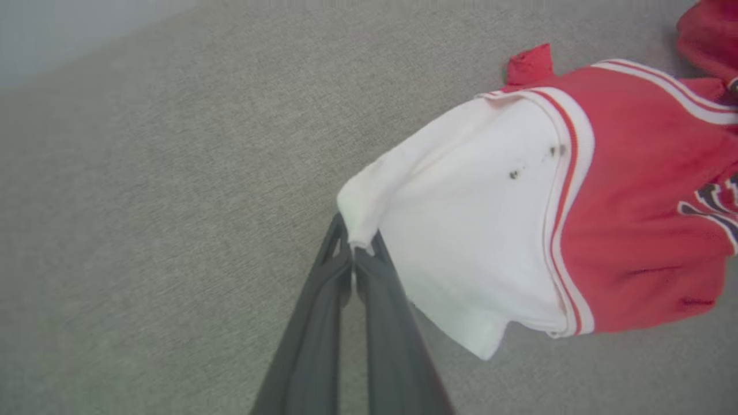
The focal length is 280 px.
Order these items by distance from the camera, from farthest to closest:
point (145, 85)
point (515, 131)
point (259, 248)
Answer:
point (145, 85) > point (259, 248) > point (515, 131)

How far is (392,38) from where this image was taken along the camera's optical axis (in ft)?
0.70

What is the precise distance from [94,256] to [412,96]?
22.4 centimetres

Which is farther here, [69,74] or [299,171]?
[69,74]

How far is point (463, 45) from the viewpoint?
0.21 metres

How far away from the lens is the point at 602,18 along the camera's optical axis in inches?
8.89

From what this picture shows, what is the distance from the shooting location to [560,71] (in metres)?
0.20

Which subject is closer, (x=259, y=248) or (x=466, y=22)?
(x=259, y=248)

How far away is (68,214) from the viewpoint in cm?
17.1

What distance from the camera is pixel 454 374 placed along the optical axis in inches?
5.86

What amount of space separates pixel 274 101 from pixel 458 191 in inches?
5.52

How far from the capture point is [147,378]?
14.3cm

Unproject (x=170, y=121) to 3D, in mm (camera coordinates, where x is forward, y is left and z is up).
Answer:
(192, 135, 53)

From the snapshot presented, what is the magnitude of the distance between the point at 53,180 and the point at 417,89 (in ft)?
0.84

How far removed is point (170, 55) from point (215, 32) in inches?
1.54

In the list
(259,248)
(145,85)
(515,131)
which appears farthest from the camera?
(145,85)

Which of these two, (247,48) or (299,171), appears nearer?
(299,171)

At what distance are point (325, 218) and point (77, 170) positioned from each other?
17.3 centimetres

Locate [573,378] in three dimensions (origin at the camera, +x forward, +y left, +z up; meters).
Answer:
(0.152, -0.116, -0.101)

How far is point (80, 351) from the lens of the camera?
0.481 feet

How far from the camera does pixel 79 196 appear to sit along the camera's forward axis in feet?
0.58

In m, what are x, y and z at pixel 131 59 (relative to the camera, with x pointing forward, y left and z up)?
(0.217, 0.188, 0.111)

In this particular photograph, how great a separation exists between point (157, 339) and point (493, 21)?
314 mm
